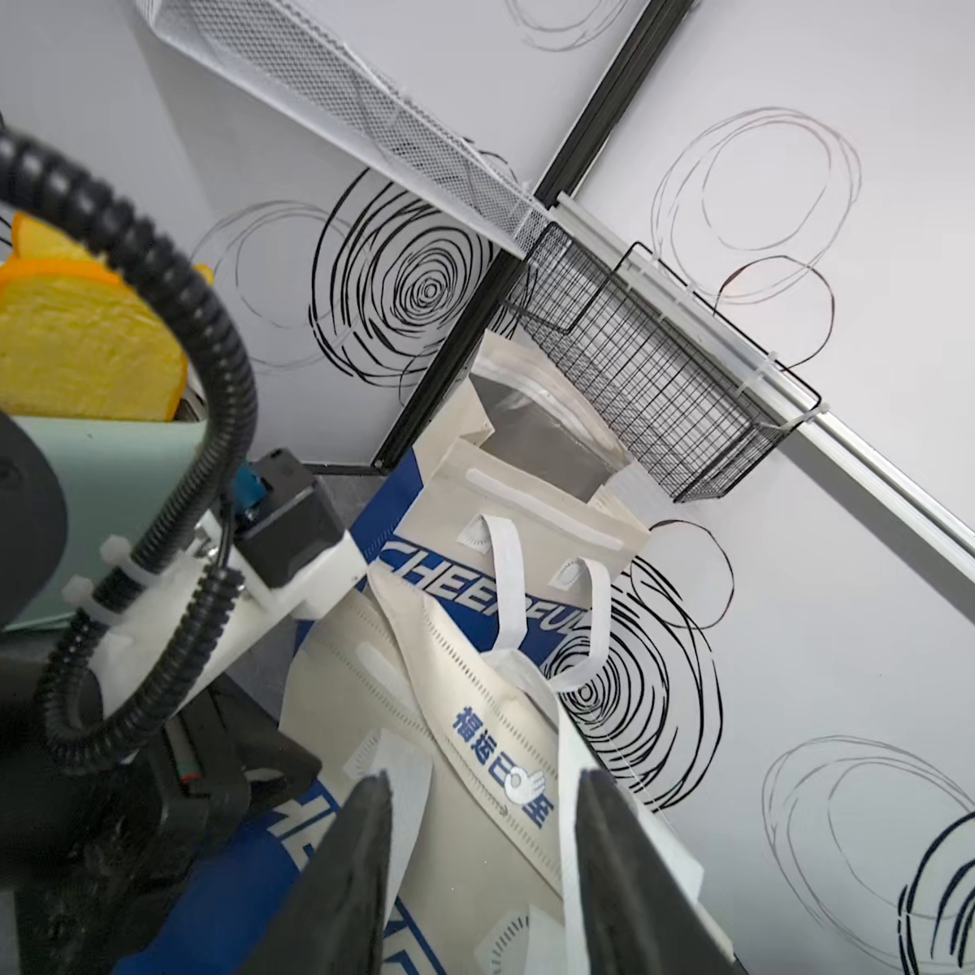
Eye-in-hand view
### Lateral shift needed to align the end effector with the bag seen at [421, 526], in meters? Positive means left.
0.046

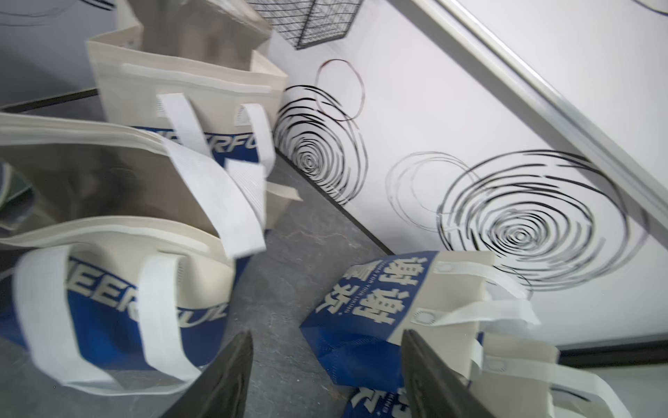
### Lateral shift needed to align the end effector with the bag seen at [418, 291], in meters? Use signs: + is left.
-0.127

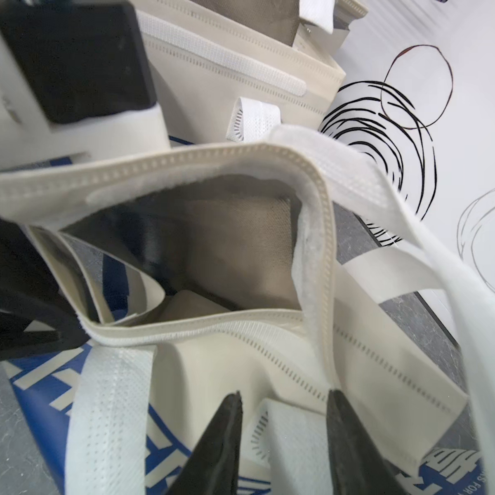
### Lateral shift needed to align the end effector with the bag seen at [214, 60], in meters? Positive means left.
0.045

